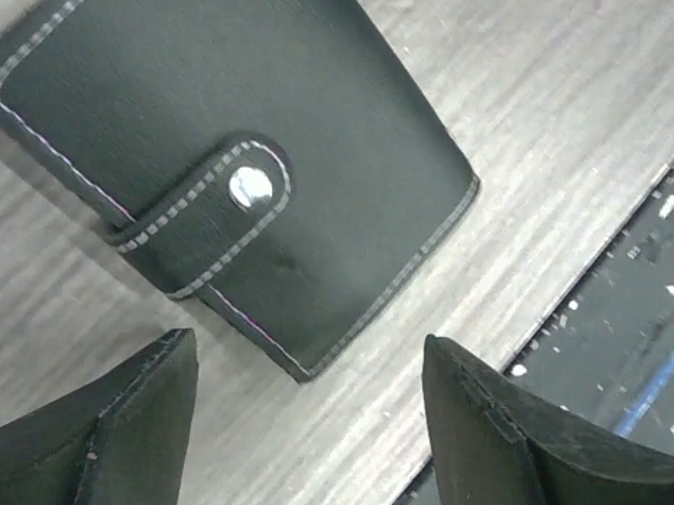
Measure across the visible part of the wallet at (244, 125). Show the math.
Real span ≈ 8.2 cm
Edges: (114, 246), (365, 13)
Span in pixels = √((365 - 114)² + (246 - 13)²) = 342 px
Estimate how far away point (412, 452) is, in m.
0.198
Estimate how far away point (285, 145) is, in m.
0.145
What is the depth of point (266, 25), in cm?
13.9
